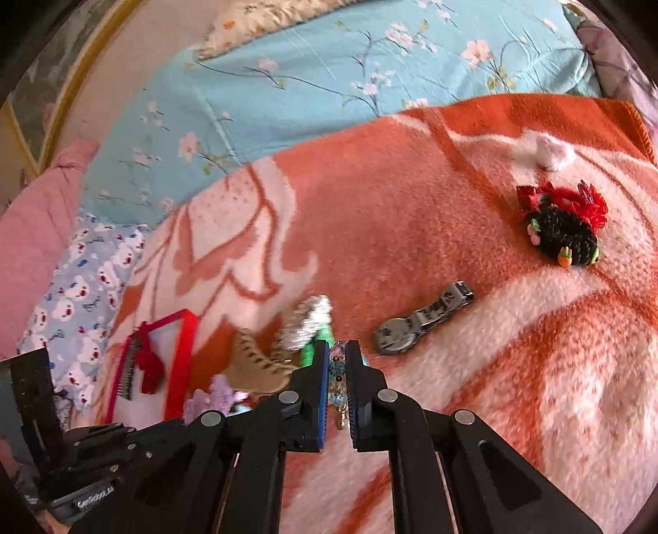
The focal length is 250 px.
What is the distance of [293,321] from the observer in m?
0.254

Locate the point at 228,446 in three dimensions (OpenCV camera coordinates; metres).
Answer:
(-0.033, 0.052, 0.063)

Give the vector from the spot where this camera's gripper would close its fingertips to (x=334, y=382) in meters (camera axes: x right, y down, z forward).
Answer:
(-0.001, 0.009, -0.020)

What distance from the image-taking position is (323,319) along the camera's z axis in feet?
0.730

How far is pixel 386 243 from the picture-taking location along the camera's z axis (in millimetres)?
254

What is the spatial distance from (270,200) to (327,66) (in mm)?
259

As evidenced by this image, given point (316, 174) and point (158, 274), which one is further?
point (158, 274)

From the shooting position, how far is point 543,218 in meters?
0.154

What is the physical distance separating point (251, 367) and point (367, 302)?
0.420 feet

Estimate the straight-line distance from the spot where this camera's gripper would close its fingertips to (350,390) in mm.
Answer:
45

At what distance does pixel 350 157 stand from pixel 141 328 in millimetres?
442

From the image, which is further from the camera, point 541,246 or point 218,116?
point 218,116

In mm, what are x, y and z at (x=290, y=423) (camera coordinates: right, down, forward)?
(-14, 45, 72)

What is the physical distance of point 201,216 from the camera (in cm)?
46.5

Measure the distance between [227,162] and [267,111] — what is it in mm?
139

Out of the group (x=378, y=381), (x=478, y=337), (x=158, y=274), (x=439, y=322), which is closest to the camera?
(x=378, y=381)

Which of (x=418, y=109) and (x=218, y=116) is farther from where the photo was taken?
(x=218, y=116)

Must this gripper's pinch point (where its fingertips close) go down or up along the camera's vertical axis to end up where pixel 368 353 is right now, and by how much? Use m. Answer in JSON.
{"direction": "down", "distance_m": 0.020}

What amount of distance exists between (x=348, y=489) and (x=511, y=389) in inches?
4.90

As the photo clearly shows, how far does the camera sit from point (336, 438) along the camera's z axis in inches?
6.30

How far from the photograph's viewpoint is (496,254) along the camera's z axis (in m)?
0.179

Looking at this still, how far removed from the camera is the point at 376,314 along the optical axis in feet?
0.712

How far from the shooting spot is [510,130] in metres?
0.256

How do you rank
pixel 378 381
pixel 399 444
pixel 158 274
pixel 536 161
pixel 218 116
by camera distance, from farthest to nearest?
pixel 158 274 → pixel 218 116 → pixel 536 161 → pixel 378 381 → pixel 399 444

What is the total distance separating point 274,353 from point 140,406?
0.870 ft

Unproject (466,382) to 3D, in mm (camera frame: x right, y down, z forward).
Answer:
(88, 66, 142)

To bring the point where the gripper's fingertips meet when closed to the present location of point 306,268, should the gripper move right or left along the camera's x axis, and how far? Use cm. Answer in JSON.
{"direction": "left", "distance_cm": 3.4}
